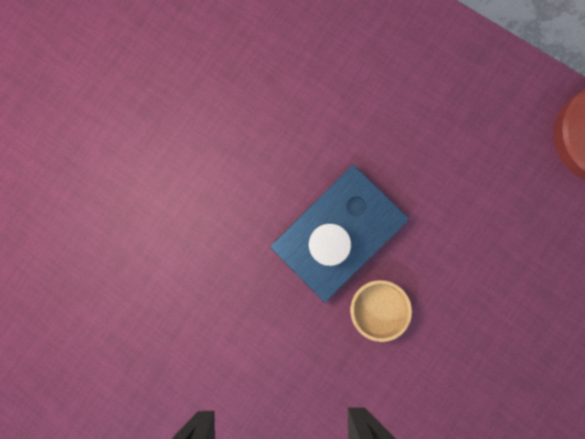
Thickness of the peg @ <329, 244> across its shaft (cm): 4
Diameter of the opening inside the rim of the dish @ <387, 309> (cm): 5
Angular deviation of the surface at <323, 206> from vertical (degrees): 90
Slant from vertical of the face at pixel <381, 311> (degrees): 90
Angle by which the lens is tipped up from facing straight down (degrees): 6
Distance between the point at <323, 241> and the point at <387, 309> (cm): 9
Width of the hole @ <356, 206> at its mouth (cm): 2
